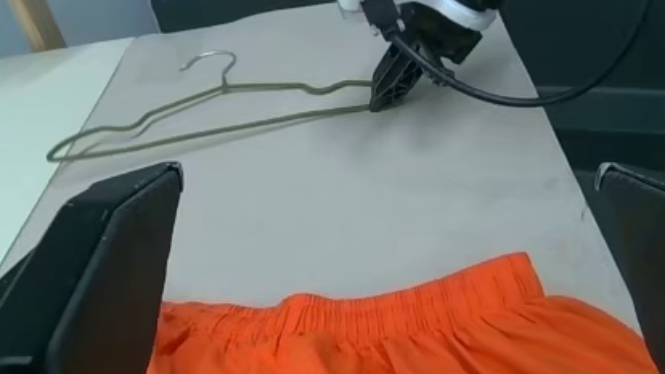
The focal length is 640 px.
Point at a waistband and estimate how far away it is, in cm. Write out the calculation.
Location: (503, 283)
Edge pixels: (198, 333), (540, 284)
Size in the image = √((540 - 198)² + (333 - 284)²) = 345 px
Actual size ≈ 17.3 cm
Distance = focal length · actual size / size in the image = 640 · 17.3 / 345 = 32.1 cm
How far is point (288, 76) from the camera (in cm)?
57.3
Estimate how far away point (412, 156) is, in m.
0.445
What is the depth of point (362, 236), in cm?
39.1
